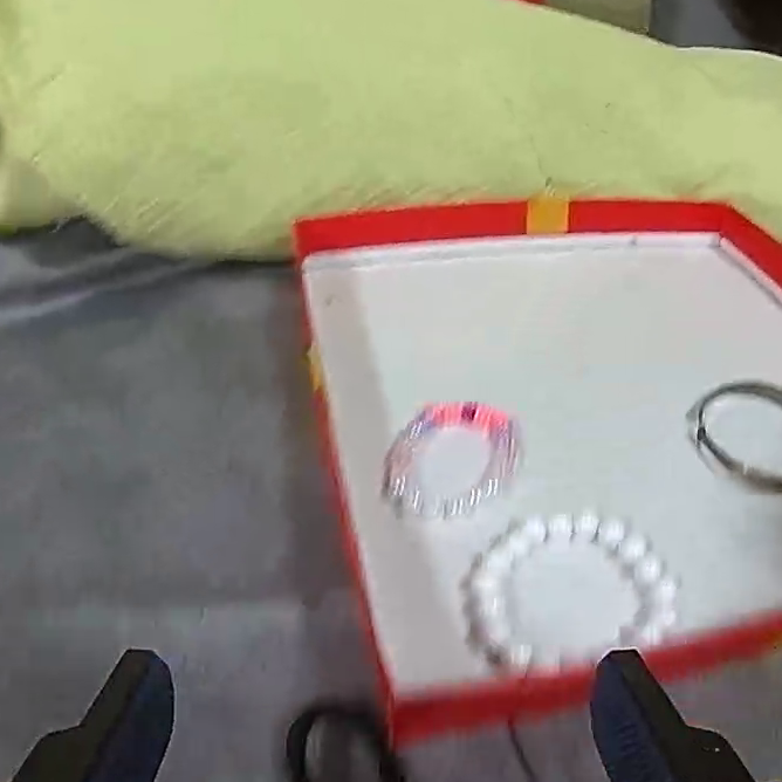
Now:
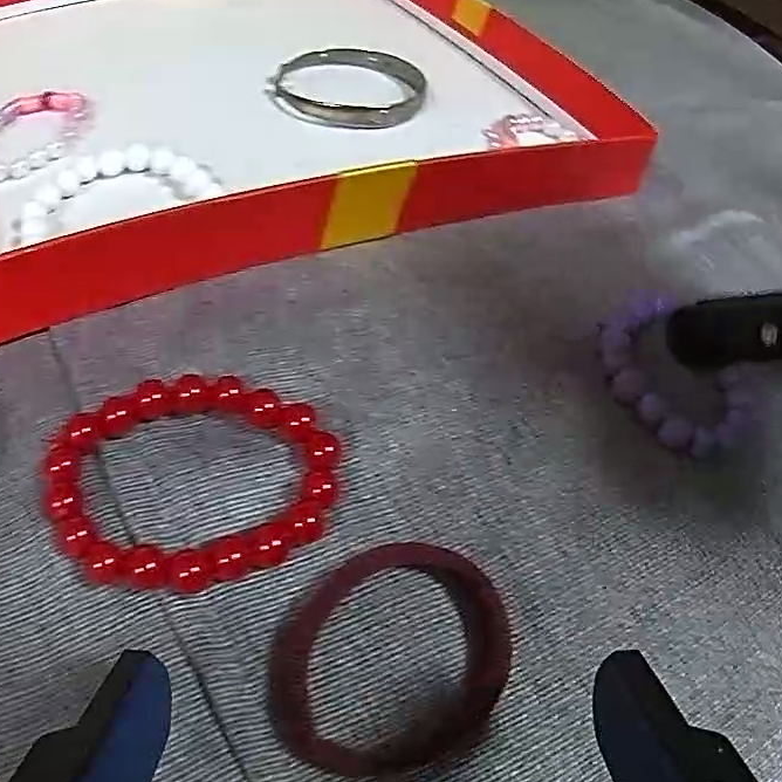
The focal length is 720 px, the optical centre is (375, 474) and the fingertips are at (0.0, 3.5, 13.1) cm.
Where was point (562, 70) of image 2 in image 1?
out of view
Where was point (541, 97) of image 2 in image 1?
out of view
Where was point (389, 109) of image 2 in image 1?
out of view
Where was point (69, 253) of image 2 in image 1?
[562, 687]
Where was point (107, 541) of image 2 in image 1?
out of view
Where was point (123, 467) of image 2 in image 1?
out of view
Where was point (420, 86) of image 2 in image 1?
out of view
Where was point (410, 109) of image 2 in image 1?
out of view
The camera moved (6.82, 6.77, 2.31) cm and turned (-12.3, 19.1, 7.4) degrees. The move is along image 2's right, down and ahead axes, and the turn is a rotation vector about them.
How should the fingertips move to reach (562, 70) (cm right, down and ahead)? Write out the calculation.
In image 1: out of view, so can't triangulate
Estimated depth ≈ 27.1 cm
Right of the camera ≈ 8.2 cm
Down from the camera ≈ -17.6 cm
From the fingertips = (right, down, depth) − fingertips = (8.2, -17.6, 27.1) − (0.0, 3.5, 13.1) = (8.2, -21.1, 14.0) cm
Between the fingers? no
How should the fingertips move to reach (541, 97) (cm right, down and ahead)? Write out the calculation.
In image 1: out of view, so can't triangulate
Estimated depth ≈ 28.5 cm
Right of the camera ≈ 7.4 cm
Down from the camera ≈ -16.9 cm
From the fingertips = (right, down, depth) − fingertips = (7.4, -16.9, 28.5) − (0.0, 3.5, 13.1) = (7.4, -20.4, 15.4) cm
Between the fingers? no
